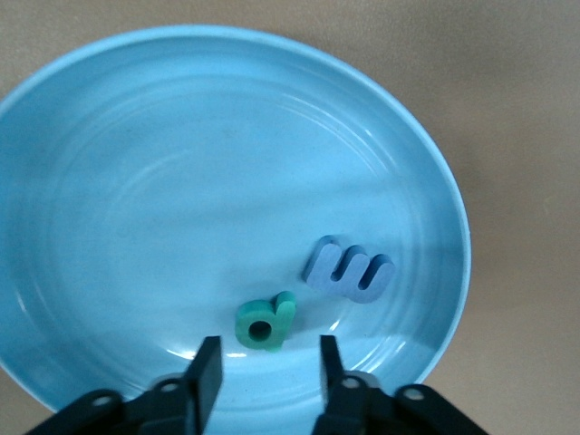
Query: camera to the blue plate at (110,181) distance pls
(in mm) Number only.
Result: 137
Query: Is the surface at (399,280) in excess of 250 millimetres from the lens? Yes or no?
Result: No
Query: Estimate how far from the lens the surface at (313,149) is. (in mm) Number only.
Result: 137
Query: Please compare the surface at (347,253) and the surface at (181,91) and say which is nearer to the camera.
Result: surface at (181,91)
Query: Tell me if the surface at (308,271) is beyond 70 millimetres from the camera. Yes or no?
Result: Yes
